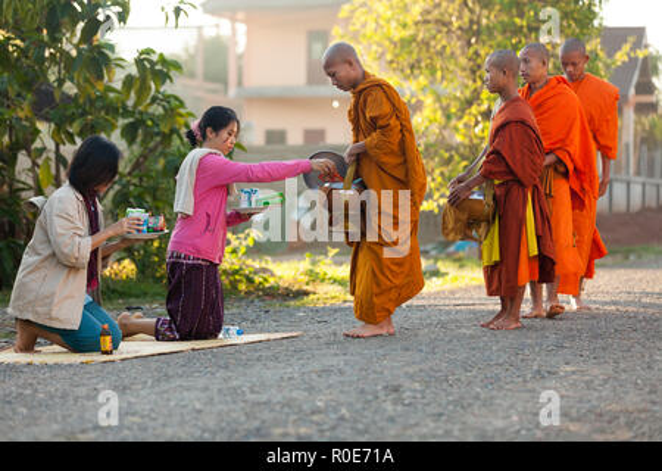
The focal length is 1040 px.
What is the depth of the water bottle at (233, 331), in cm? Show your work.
Endpoints: (220, 332), (243, 332)
Physical span ≈ 15.1 cm
Span in pixels = 243 - 220 = 23 px
Distance from the camera = focal length × physical span / span in pixels = 1040 × 15.1 / 23 = 682.8 cm
